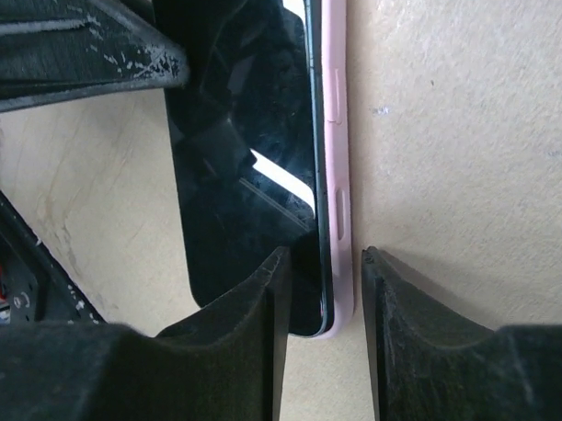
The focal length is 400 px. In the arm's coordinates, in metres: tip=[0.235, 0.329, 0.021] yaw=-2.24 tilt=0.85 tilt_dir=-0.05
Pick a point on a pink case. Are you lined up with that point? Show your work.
Pink case: pixel (336, 124)
Where the gripper would land if lowered vertically: (327, 254)
Offset right in the picture ≈ 0.003 m
Offset up in the picture ≈ 0.047 m
Picture right, in the arm's axes = (cos(yaw), sin(yaw)) = (cos(-2.24), sin(-2.24)) = (-0.620, -0.784)
Picture up, in the arm's axes = (-sin(yaw), cos(yaw)) = (0.784, -0.620)
Move = offset right · picture right + offset up · picture up = 0.003 · (-0.620, -0.784) + 0.047 · (0.784, -0.620) = (0.035, -0.031) m
Goal = tip + move = (0.235, 0.329) + (0.035, -0.031) = (0.270, 0.298) m
Distance to move = √(0.035² + (-0.031)²) = 0.047 m
Lined up (within 0.02 m)? 0.047 ≥ 0.02, so no
